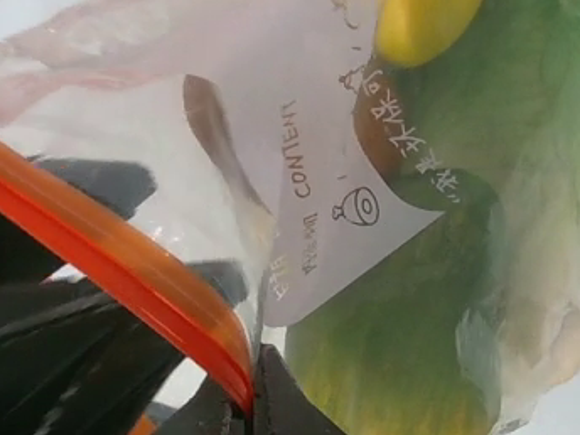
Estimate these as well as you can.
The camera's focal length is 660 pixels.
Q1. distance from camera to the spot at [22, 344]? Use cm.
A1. approx. 13.3 cm

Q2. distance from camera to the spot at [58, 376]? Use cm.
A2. approx. 14.1 cm

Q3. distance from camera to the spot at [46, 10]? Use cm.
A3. approx. 44.0 cm

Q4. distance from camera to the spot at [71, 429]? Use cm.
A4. approx. 14.8 cm

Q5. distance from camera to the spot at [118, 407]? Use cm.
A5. approx. 15.5 cm

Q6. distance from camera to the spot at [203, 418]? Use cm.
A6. approx. 9.6 cm

